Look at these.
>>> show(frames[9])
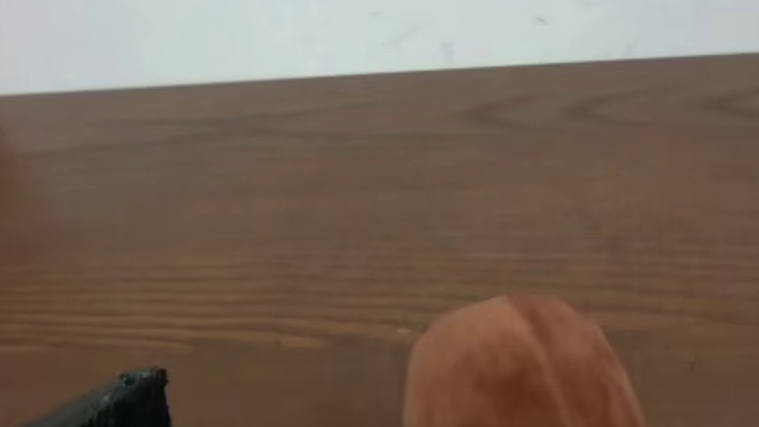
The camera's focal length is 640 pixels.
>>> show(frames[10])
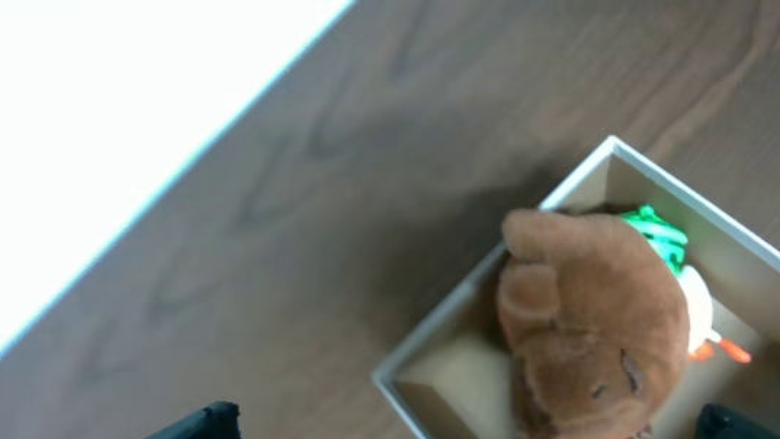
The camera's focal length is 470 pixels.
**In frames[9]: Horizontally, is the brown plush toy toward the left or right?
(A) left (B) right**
B

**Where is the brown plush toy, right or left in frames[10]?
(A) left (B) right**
B

